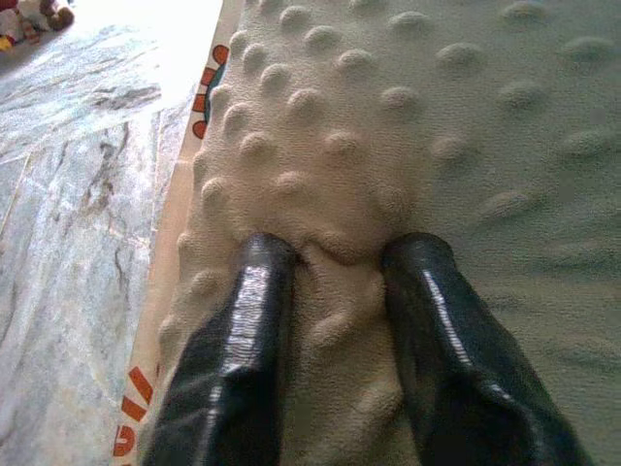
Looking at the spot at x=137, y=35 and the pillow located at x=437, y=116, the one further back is the spot at x=137, y=35.
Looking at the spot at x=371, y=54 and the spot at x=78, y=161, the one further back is the spot at x=78, y=161.
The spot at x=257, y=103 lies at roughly 11.8 cm from the camera.
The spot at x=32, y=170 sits 85.5 cm from the camera.
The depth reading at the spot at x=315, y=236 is 9.6 cm.
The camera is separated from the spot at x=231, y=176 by 11.2 cm.
